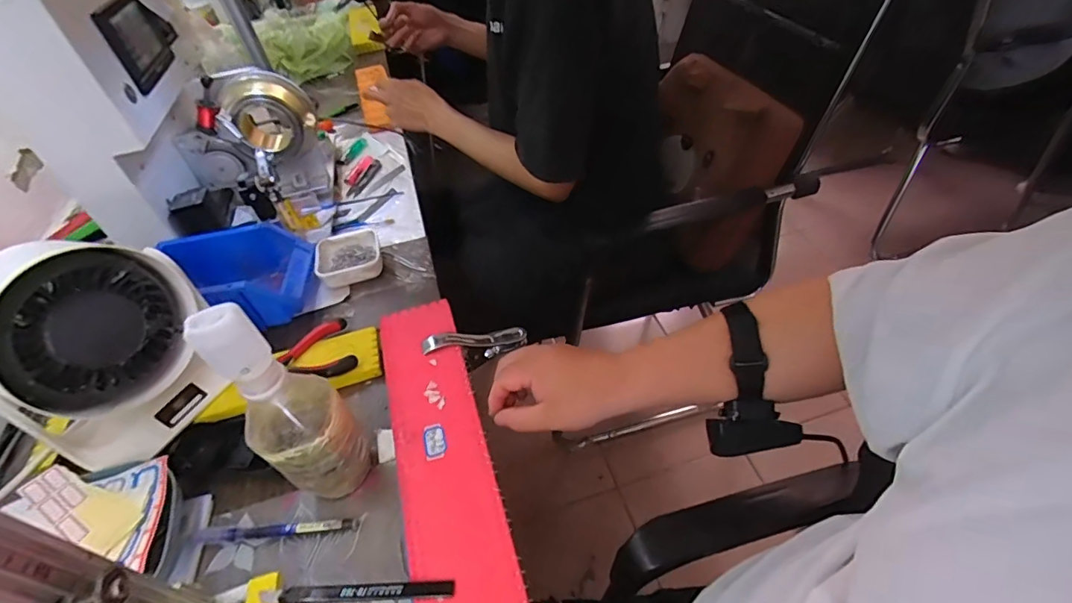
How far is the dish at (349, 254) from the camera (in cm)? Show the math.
Edges: (315, 258), (382, 258)
Physical size parallel to the image plane ≈ 8.8 cm
Size in the image = 382 − 315 = 67 px
Focal length ≈ 490 px
Depth = focal length × physical size ÷ size in the image = 490 × 8.8 ÷ 67 = 64.4 cm
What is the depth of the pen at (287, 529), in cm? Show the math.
Edges: (193, 537), (357, 526)
Physical size parallel to the image plane ≈ 14.0 cm
Size in the image = √((357 − 193)² + (537 − 526)²) = 164 px
Depth = focal length × physical size ÷ size in the image = 490 × 14.0 ÷ 164 = 41.8 cm
